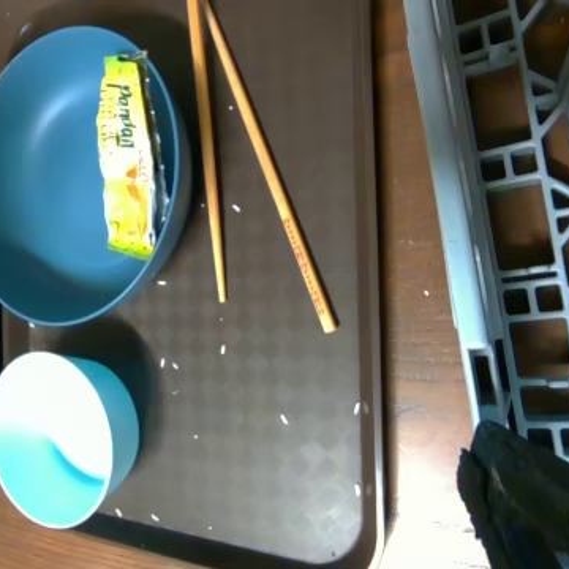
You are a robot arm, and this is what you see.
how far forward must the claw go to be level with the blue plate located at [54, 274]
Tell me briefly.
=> Close to 285 millimetres.
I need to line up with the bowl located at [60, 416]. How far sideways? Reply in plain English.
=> 126 millimetres left to line up with the bowl located at [60, 416].
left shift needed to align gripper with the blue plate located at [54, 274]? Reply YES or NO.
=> YES
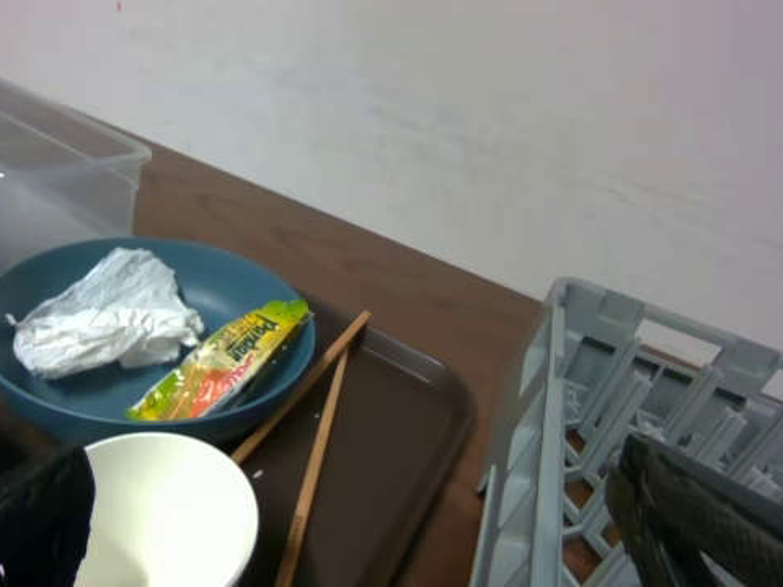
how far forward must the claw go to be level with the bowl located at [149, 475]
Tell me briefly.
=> Close to 80 millimetres.
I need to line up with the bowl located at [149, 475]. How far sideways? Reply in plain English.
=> 73 millimetres left to line up with the bowl located at [149, 475].
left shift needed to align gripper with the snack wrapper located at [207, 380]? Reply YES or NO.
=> YES
